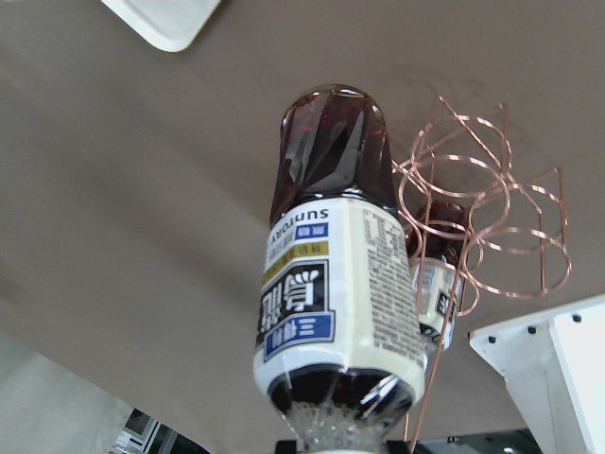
The z-distance from the camera to the spot at pixel 234,441 is 1309 millimeters.
Between the spot at pixel 264,120 and the spot at pixel 374,200, the object deeper in the scene is the spot at pixel 264,120.
In this photo, of the spot at pixel 348,323 and the spot at pixel 523,280, the one closer to the camera is the spot at pixel 348,323.
Between the spot at pixel 518,359 and the spot at pixel 534,230, the one that comes first in depth is the spot at pixel 534,230.
The straight-line distance between the spot at pixel 518,359 and the spot at pixel 348,323 is 618 millimeters.
The vector from the spot at pixel 374,200 to the spot at pixel 534,230 has a length of 397 millimeters.
